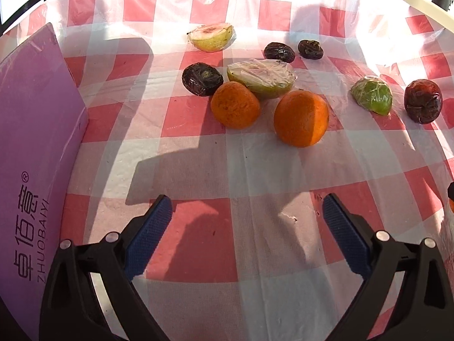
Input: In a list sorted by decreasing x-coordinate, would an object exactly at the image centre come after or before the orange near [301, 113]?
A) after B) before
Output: A
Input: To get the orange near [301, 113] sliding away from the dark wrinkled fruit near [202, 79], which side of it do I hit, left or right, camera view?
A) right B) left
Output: B
